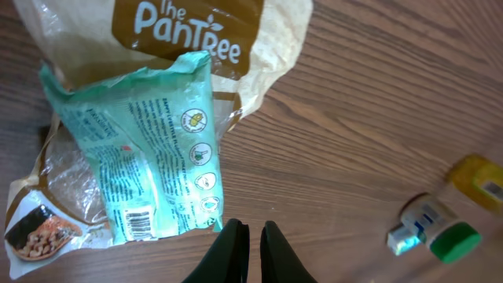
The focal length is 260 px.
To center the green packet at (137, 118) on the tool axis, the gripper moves 5.3 centimetres to the left and 3.0 centimetres up.
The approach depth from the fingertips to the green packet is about 4.0 centimetres.
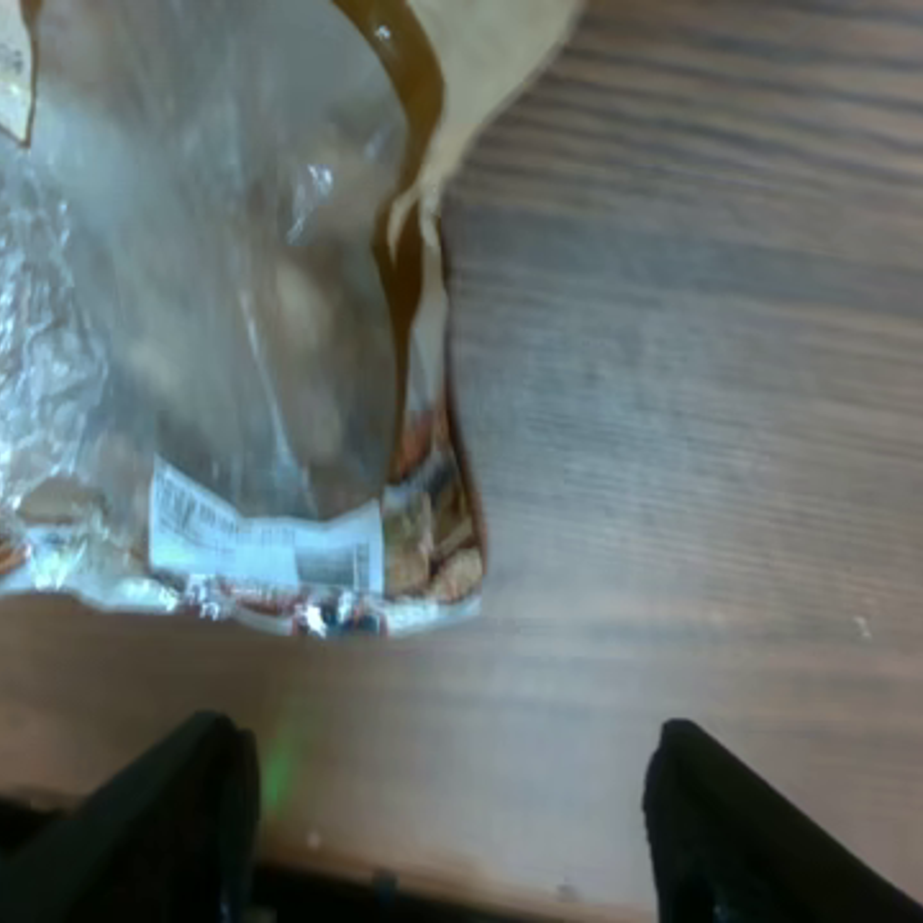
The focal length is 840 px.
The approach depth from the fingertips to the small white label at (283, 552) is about 6.4 centimetres.
